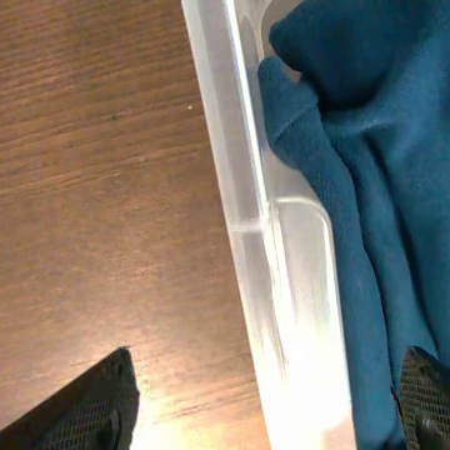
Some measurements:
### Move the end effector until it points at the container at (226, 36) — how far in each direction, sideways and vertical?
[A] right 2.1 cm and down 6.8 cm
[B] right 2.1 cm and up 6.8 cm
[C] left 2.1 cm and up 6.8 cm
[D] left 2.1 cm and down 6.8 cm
C

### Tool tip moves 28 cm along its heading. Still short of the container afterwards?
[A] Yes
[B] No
B

